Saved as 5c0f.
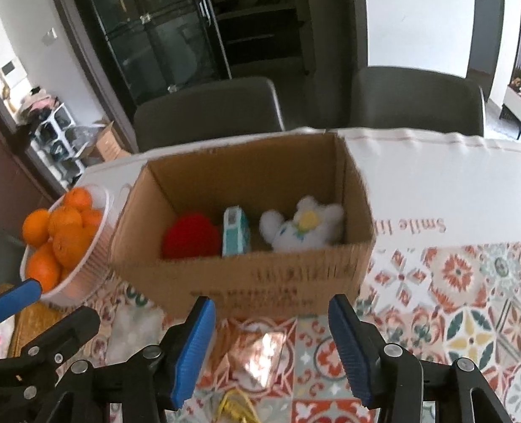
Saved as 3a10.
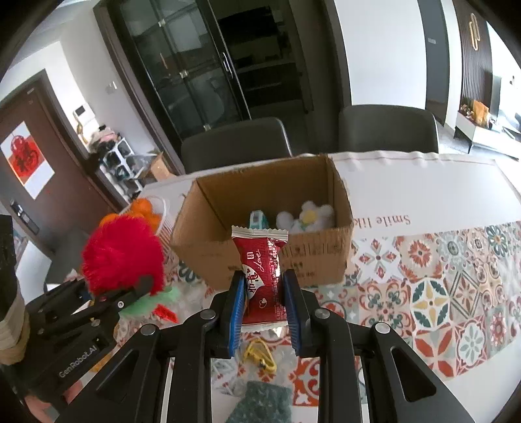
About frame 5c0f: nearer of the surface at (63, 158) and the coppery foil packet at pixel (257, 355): The coppery foil packet at pixel (257, 355)
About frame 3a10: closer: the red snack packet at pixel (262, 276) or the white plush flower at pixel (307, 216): The red snack packet
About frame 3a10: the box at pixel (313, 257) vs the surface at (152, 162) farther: The surface at (152, 162)
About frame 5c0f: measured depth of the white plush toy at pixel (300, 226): 11.6 inches
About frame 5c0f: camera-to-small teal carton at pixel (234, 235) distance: 12.6 inches
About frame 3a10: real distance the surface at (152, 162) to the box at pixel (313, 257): 67.9 inches
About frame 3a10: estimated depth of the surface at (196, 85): 46.0 inches
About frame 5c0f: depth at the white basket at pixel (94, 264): 13.9 inches
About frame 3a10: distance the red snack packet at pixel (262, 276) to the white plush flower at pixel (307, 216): 9.1 inches
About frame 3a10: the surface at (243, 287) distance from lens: 4.0 inches
